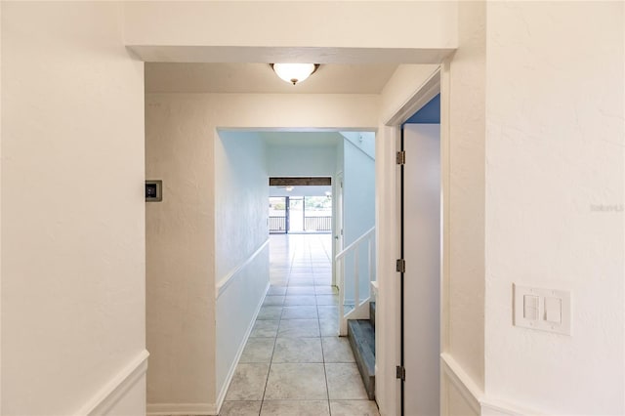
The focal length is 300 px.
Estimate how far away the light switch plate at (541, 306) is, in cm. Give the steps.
Endpoints: (512, 309), (570, 309)
Real span ≈ 16.4 cm
Apparent span = 570 - 512 = 58 px
Depth = focal length * real span / apparent span = 300 * 16.4 / 58 = 84.8 cm
